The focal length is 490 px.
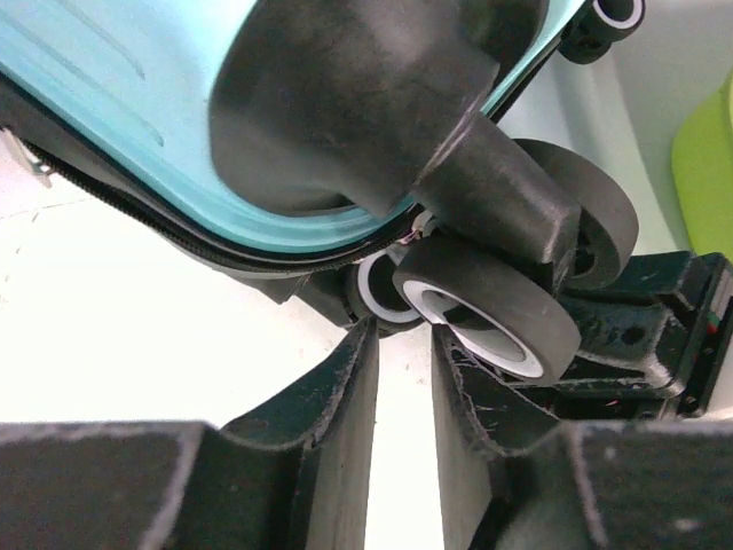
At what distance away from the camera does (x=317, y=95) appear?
0.317 feet

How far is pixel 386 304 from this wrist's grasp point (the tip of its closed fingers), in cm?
12.7

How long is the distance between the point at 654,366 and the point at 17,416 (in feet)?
0.95

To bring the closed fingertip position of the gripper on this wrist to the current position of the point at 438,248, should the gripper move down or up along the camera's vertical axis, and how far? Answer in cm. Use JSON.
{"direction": "up", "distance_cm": 2.4}

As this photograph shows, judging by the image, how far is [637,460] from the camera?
0.128 feet

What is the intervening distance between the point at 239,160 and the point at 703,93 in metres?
0.47

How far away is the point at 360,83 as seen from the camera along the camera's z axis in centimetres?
9.5

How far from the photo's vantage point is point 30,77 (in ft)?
0.51

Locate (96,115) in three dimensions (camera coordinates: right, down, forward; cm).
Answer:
(-7.9, -4.7, 15.3)

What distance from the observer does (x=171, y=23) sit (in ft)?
0.30

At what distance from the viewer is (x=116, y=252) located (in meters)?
0.29

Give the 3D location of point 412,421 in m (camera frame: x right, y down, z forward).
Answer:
(0.030, 0.092, 0.309)

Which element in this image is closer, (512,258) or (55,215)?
(512,258)

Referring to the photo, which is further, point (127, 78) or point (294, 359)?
point (294, 359)

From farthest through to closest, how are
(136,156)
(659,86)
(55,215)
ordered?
(659,86) > (55,215) > (136,156)

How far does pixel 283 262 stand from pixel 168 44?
3.77 inches

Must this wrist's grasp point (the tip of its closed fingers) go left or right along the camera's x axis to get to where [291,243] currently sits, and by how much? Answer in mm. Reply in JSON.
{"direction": "left", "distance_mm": 36}

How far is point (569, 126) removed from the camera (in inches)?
14.81

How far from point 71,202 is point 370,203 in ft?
0.78

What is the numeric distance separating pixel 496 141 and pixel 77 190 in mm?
260

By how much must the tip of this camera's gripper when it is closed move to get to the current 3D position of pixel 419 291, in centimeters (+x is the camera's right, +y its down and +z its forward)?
(0.5, -1.3, -1.1)

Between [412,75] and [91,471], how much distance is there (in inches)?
3.26

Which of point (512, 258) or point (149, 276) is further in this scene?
point (149, 276)

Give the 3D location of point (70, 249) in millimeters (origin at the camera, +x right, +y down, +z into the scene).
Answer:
(-159, -14, 281)

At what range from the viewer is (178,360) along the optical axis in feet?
0.93

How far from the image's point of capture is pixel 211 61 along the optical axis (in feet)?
0.31

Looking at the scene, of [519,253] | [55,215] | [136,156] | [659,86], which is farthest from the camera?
[659,86]
